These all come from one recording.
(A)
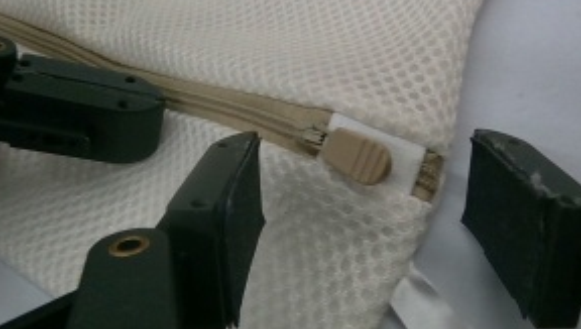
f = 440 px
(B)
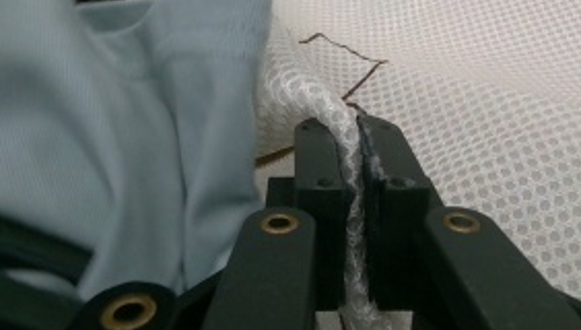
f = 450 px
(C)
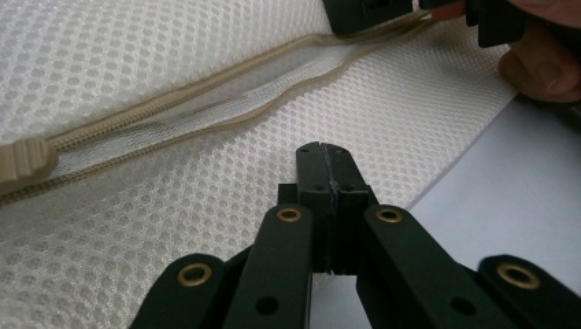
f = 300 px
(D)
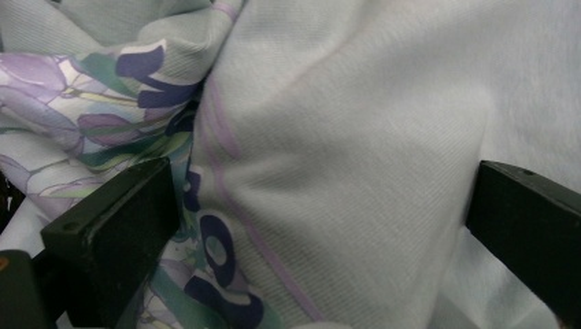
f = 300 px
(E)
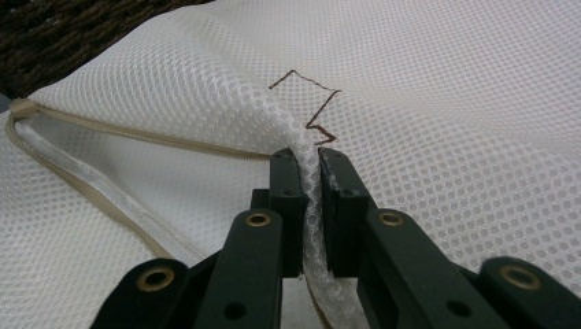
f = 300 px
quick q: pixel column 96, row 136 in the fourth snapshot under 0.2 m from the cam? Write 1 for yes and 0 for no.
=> 1
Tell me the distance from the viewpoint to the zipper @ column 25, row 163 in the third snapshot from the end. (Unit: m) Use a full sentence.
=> The zipper @ column 25, row 163 in the third snapshot from the end lies at roughly 0.085 m from the camera.
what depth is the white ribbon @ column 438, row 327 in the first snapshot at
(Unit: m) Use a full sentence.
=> The white ribbon @ column 438, row 327 in the first snapshot sits 0.098 m from the camera.
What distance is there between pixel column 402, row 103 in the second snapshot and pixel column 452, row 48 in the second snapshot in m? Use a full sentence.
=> As the crow flies, pixel column 402, row 103 in the second snapshot to pixel column 452, row 48 in the second snapshot is 0.039 m.
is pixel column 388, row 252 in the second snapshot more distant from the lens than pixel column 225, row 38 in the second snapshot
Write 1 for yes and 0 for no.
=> 0
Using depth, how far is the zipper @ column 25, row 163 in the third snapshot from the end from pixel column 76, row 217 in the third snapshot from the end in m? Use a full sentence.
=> The distance from the zipper @ column 25, row 163 in the third snapshot from the end to pixel column 76, row 217 in the third snapshot from the end is 0.021 m.
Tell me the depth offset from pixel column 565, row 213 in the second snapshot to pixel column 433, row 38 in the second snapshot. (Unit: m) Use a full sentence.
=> From the camera, pixel column 433, row 38 in the second snapshot is more distant than pixel column 565, row 213 in the second snapshot by 0.076 m.
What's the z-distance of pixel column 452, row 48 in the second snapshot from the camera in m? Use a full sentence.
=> The camera is separated from pixel column 452, row 48 in the second snapshot by 0.188 m.
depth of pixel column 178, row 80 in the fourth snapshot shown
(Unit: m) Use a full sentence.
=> The distance between the lens and pixel column 178, row 80 in the fourth snapshot shown is 0.082 m.
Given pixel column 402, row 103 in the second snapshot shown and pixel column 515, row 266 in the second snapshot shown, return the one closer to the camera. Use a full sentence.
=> When pixel column 402, row 103 in the second snapshot shown and pixel column 515, row 266 in the second snapshot shown are compared by distance to the camera, the closer is pixel column 515, row 266 in the second snapshot shown.
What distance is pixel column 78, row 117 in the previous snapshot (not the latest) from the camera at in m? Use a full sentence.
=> From the lens, pixel column 78, row 117 in the previous snapshot (not the latest) is about 0.080 m away.
